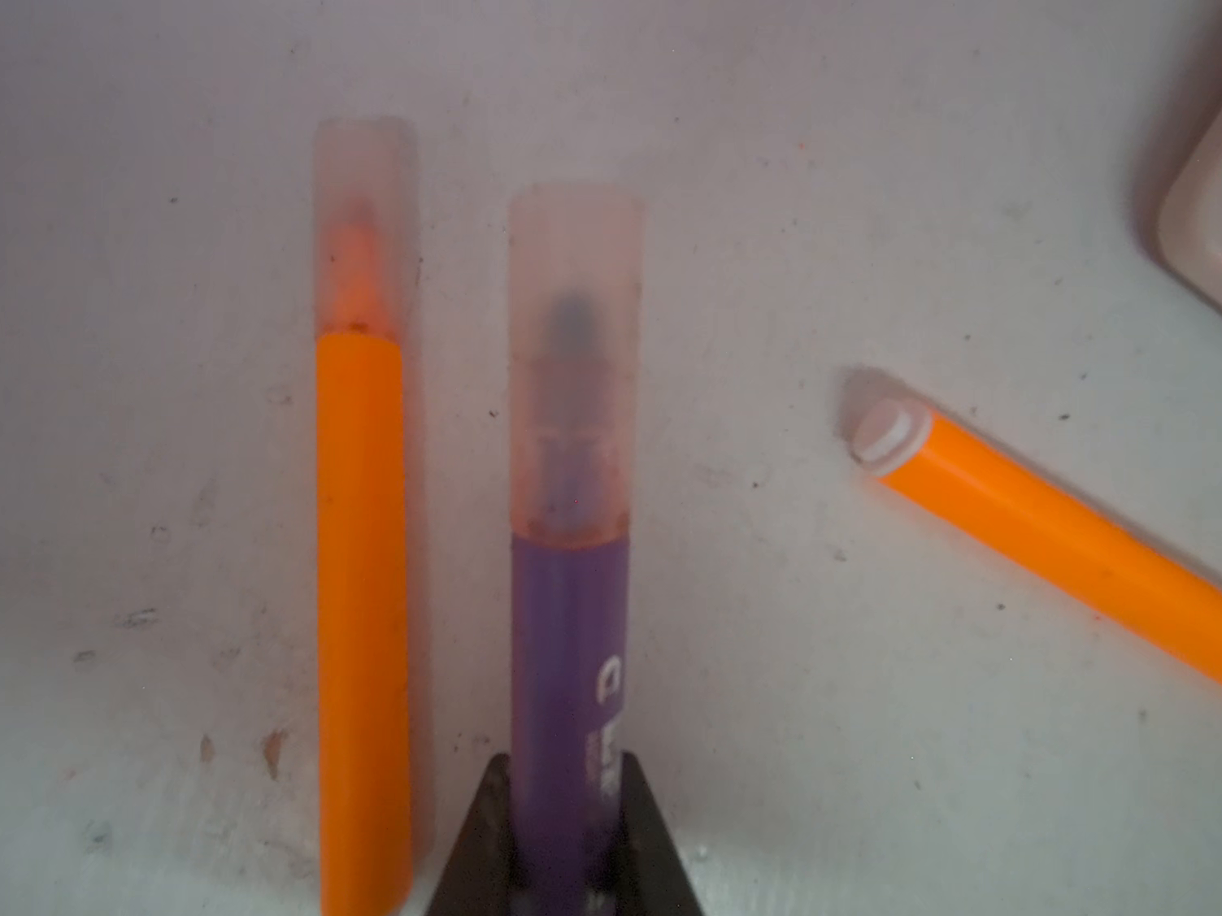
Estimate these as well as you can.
In image pixels, stepping by dx = x of the orange pen seen at (928,458) minus x of the purple pen seen at (554,746) moves you which way, right or left?

right

To line the pen cap seen at (364,150) up vertically with the purple pen seen at (554,746) in the picture, must the pen cap seen at (364,150) slide to the left?

no

If this image loads line by line from the top down, which of the orange pen seen at (928,458) or the purple pen seen at (554,746) appears on screen first?

the orange pen

If the only one of the pen cap seen at (364,150) and the purple pen seen at (554,746) left unmoved is the one nearest the lens, is the pen cap seen at (364,150) left unmoved?

no

If the pen cap seen at (364,150) and the orange pen seen at (928,458) were packed in a box in reverse order from how the photo shows them, which side would the orange pen seen at (928,458) be on, right or left?

left

Would an on-camera flash light the orange pen seen at (928,458) less strongly than the purple pen seen at (554,746)?

yes

